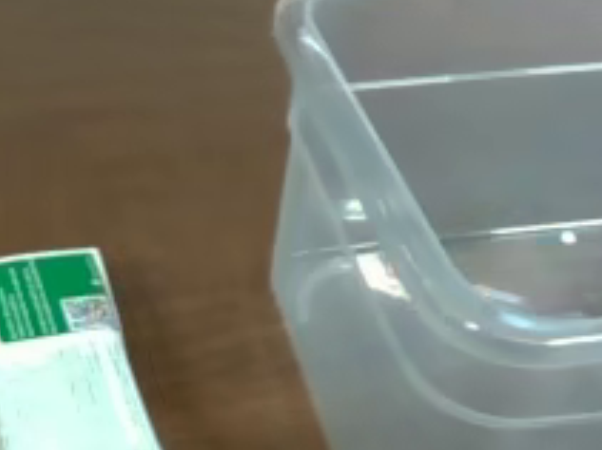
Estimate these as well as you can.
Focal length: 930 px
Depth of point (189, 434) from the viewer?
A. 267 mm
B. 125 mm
A
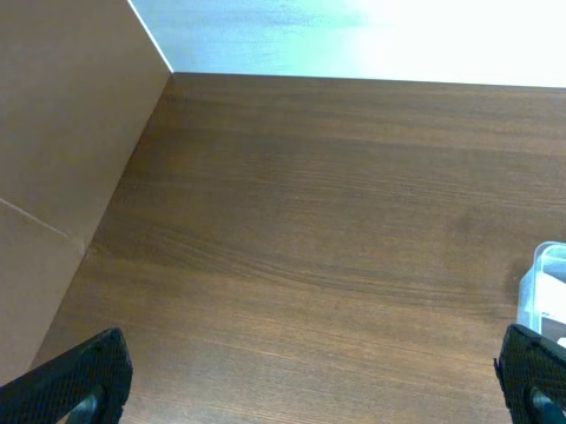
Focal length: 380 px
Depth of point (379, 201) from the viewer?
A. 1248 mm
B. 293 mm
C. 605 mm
C
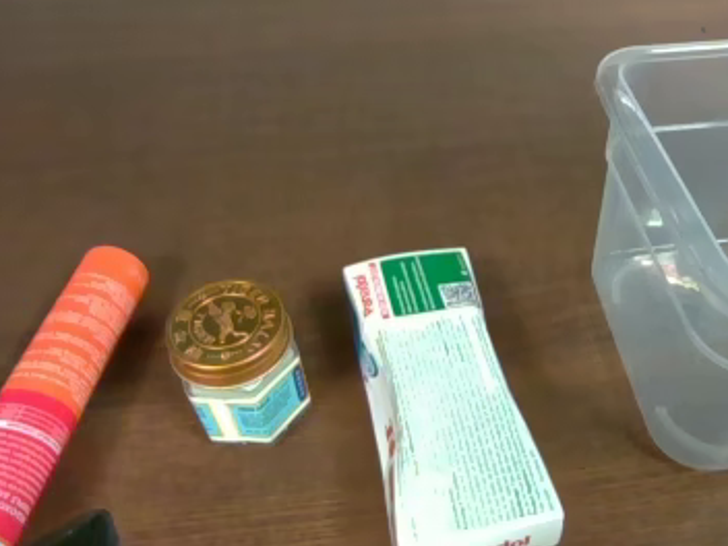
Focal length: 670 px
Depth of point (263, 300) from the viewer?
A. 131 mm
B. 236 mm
B
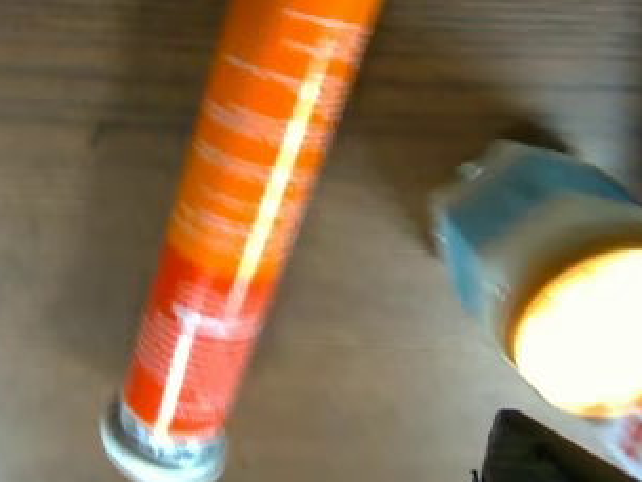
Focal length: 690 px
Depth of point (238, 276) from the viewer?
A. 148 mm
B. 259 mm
A
